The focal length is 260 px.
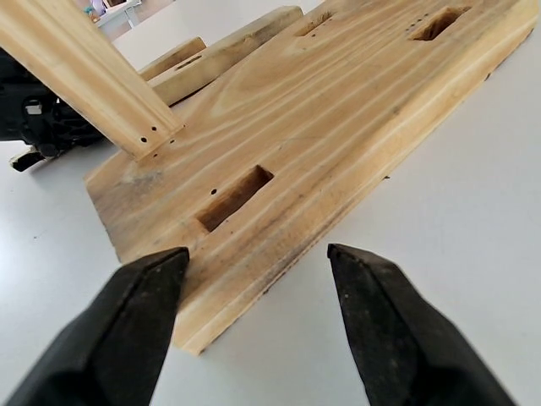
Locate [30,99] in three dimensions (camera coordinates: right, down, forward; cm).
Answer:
(-21.6, -11.5, 23.2)

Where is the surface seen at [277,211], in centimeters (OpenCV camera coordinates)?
(0.4, -0.6, 10.6)

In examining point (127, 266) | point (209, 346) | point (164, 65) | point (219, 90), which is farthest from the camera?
point (164, 65)

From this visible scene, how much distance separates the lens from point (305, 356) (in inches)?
3.70

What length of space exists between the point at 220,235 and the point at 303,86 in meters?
0.111

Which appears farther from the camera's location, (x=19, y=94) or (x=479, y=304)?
(x=19, y=94)

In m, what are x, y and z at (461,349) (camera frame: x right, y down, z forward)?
(0.041, 0.026, 0.054)

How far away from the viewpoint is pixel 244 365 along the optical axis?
100 millimetres

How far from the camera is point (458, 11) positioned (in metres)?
0.156

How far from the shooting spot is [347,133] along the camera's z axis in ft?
0.400

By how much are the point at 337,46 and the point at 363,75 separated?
49mm

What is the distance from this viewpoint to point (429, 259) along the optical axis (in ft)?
0.341

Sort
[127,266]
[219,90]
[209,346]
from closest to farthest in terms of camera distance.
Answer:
[127,266]
[209,346]
[219,90]

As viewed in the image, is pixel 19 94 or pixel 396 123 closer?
pixel 396 123

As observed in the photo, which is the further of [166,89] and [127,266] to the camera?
[166,89]

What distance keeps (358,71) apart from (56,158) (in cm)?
31.9

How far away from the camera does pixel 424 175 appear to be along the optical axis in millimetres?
125

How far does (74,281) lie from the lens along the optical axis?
162mm

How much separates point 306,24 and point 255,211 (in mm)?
205

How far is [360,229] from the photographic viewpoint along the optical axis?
4.68 inches

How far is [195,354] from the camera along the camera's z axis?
0.109m

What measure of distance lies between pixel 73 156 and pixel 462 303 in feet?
1.131

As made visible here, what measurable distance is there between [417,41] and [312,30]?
9.6 centimetres
